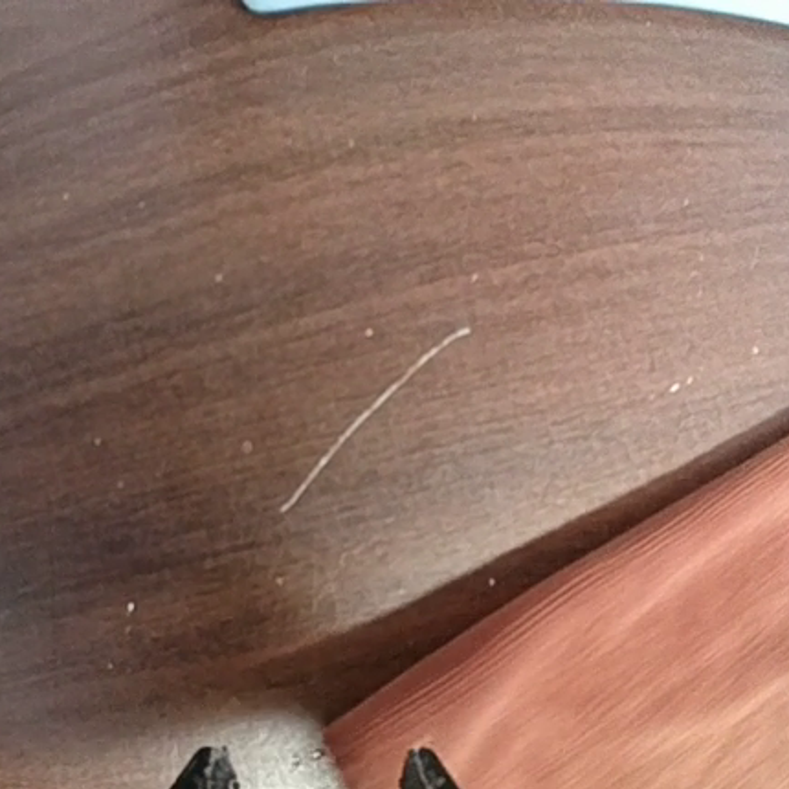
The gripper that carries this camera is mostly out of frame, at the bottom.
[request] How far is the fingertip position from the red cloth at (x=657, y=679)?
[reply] 98 millimetres.
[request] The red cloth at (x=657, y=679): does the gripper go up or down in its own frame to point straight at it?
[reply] Down.
